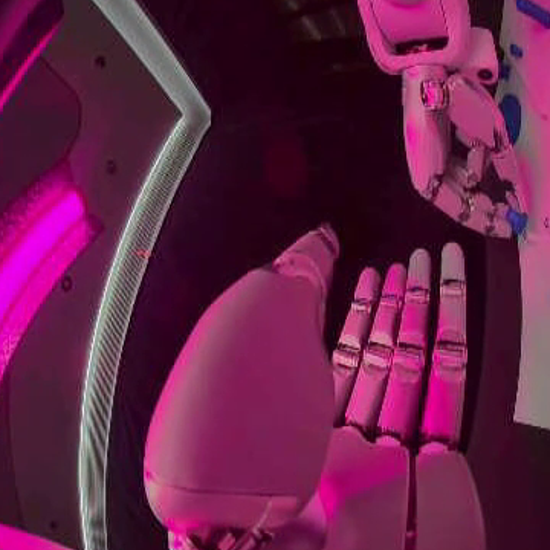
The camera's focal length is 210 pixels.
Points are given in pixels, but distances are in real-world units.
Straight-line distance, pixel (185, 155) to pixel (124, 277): 78 centimetres.
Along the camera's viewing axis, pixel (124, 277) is 110 centimetres out.
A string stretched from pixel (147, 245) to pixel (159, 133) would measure 66 centimetres.
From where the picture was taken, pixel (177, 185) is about 132 centimetres away.
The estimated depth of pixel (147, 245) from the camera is 119 centimetres.
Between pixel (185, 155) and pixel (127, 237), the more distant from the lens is pixel (185, 155).
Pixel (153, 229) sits 122 centimetres from the camera.
